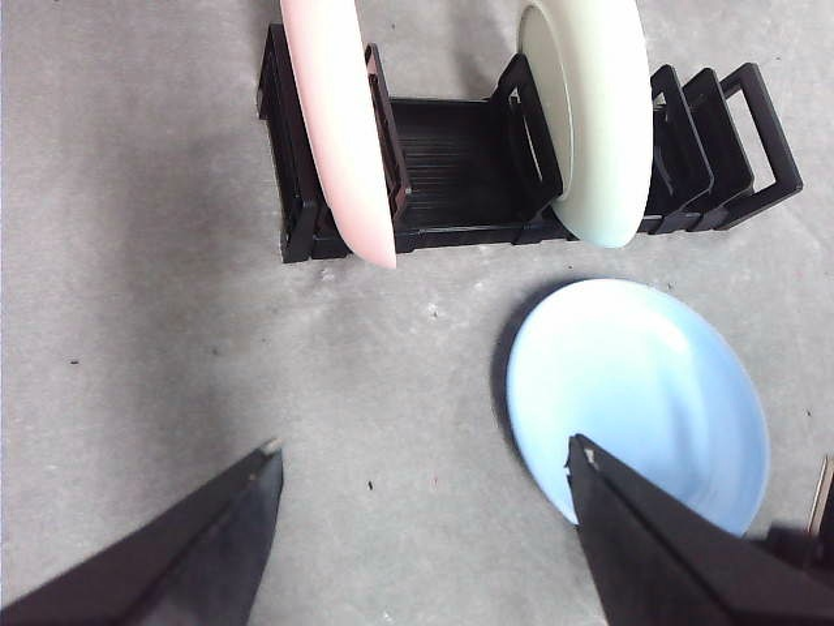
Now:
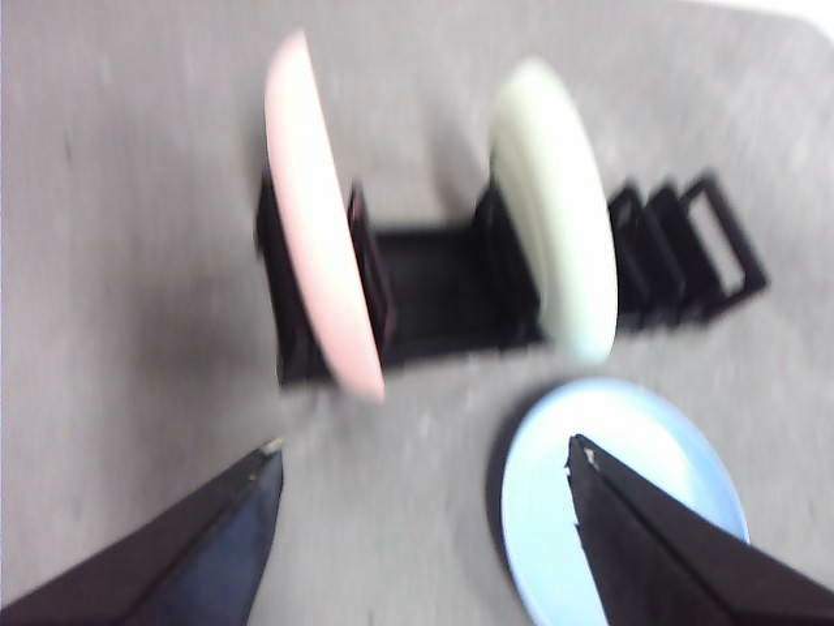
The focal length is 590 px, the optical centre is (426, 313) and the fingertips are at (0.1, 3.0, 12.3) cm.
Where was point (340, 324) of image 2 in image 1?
[358, 206]
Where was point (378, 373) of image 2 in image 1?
[392, 257]
